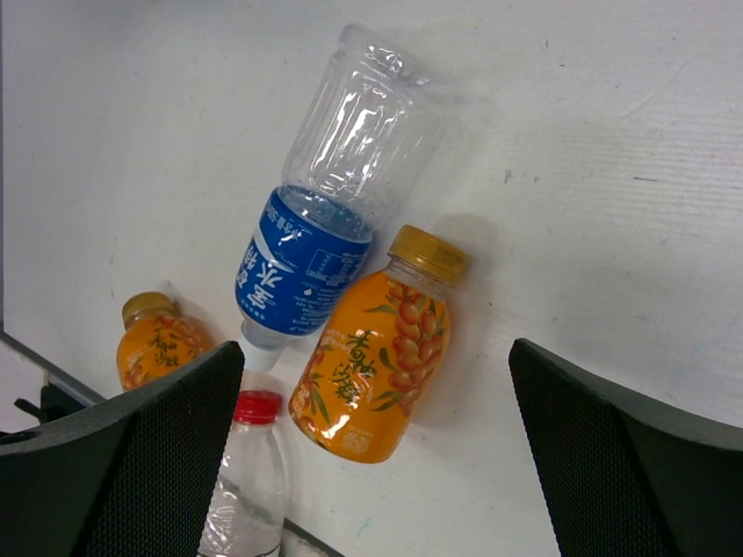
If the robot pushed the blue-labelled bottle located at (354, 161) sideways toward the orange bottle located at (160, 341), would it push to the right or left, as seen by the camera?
left
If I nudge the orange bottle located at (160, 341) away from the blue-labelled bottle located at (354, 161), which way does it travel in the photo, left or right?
left
